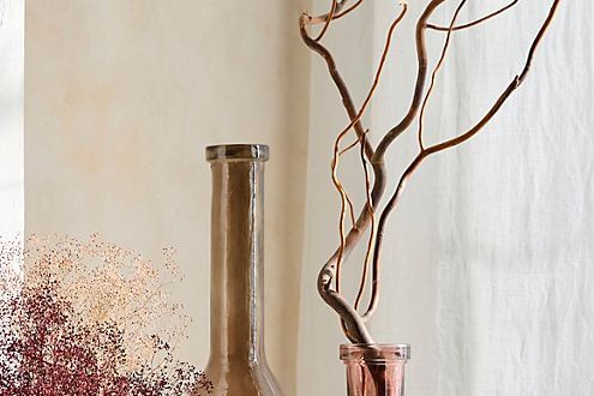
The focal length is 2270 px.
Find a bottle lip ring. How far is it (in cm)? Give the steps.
Position in the image: (376, 353)
Edge pixels: (340, 353), (409, 353)
Apparent span = 409 − 340 = 69 px
True span ≈ 8.6 cm
Distance = focal length × true span ÷ apparent span = 2270 × 8.6 ÷ 69 = 282.9 cm
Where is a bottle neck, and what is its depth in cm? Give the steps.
Position in the image: (237, 261)
Edge pixels: (237, 157), (237, 359)
Apparent span = 359 − 157 = 202 px
True span ≈ 26.4 cm
Distance = focal length × true span ÷ apparent span = 2270 × 26.4 ÷ 202 = 296.7 cm
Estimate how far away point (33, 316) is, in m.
2.674
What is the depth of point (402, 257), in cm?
321.8
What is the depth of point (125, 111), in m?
3.262
